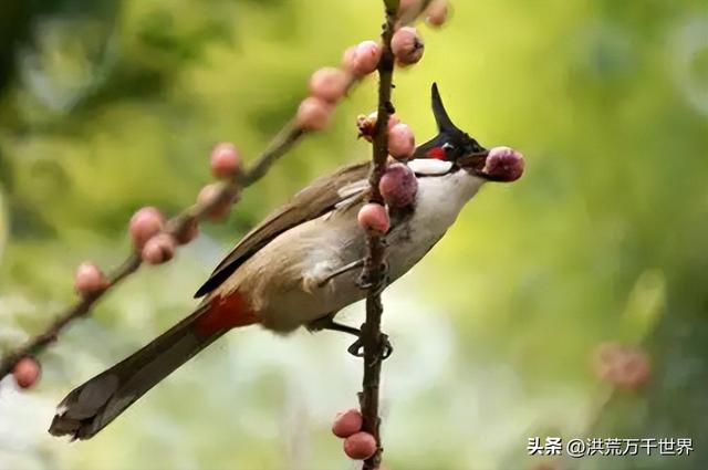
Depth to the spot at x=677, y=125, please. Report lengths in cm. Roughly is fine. around 74 cm
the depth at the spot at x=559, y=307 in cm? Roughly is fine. around 73 cm
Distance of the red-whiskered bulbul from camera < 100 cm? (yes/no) yes
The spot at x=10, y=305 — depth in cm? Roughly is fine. around 71 cm
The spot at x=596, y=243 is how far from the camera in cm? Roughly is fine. around 73 cm
